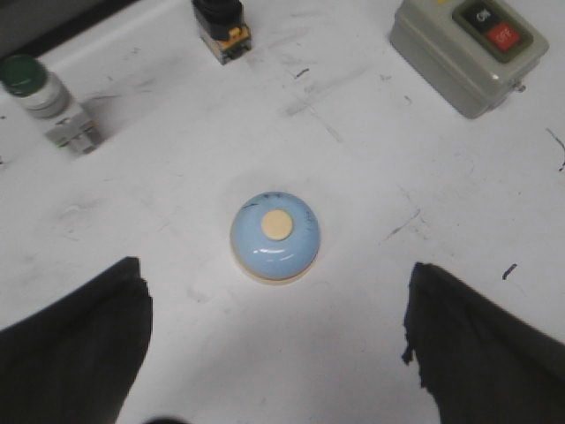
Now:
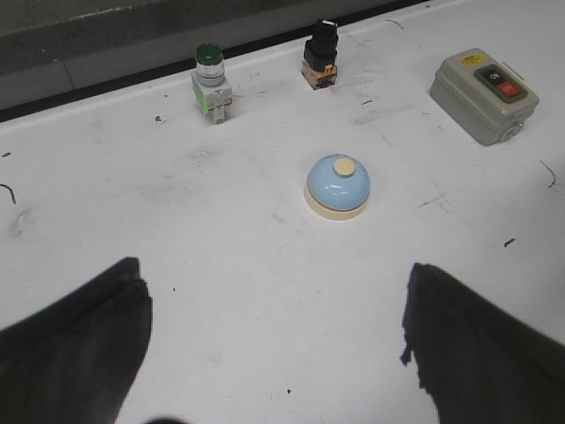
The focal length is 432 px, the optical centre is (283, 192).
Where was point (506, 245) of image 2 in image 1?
[505, 276]
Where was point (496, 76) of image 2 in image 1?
[485, 15]
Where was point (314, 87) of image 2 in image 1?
[223, 61]
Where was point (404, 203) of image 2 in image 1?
[367, 235]
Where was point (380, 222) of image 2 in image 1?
[335, 273]
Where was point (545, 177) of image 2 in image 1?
[553, 155]
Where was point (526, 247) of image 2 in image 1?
[531, 273]
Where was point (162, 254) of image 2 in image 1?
hidden
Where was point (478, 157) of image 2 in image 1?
[463, 139]
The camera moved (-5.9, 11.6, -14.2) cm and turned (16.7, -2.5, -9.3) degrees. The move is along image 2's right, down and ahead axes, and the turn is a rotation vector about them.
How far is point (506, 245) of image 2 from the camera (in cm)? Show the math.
Match in image 1: (505, 276)
Lens distortion: small
With the camera's turn undone = (505, 276) rotated by (-16.7, 2.5, 9.3) degrees = (529, 467)
Disparity in y = 467 - 245 = 222 px
Pixels from centre = 467 - 192 = 275 px
Depth = (focal length * move down - pixels from centre * move ahead) / disparity = (432 * 11.6 - 275 * (-14.2)) / 222 = (5011.2 - (-3905)) / 222 = 8916.2 / 222 = 40.2 cm
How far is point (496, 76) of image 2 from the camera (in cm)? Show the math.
Match in image 1: (485, 15)
Lens distortion: small
With the camera's turn undone = (485, 15) rotated by (-16.7, 2.5, 9.3) degrees = (510, 181)
Disparity in y = 181 - 76 = 105 px
Pixels from centre = 181 - 192 = -11 px
Depth = (focal length * move down - pixels from centre * move ahead) / disparity = (432 * 11.6 - (-11) * (-14.2)) / 105 = (5011.2 - 156.2) / 105 = 4855 / 105 = 46.2 cm
